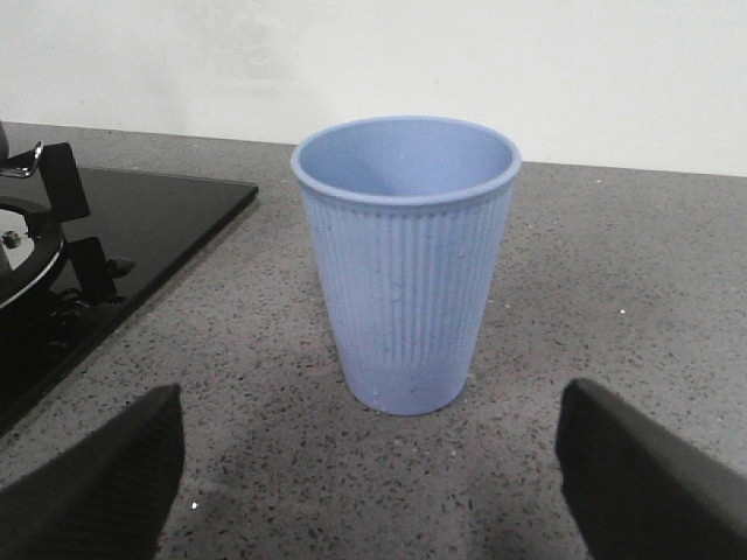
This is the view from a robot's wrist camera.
1. How wide is the light blue ribbed cup at x=400, y=253 from the gripper's point of view?
Probably around 2.6 inches.
2. Measure the light blue ribbed cup at x=400, y=253 for me, longest side.
4.5 inches, roughly.
3. Work out how far the light blue ribbed cup at x=400, y=253 is from the camera's viewpoint.
Maybe 6.9 inches.
